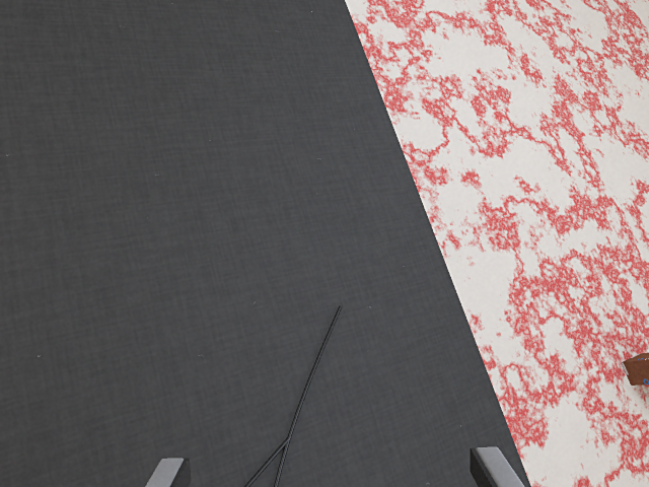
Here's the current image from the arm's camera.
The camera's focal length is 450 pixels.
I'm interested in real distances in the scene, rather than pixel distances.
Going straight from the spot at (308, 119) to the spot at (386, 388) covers 27 centimeters.
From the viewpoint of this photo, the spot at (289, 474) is 33 centimeters away.
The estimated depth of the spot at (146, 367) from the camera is 32 centimeters.
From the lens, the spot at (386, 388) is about 39 centimeters away.
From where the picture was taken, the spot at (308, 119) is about 45 centimeters away.
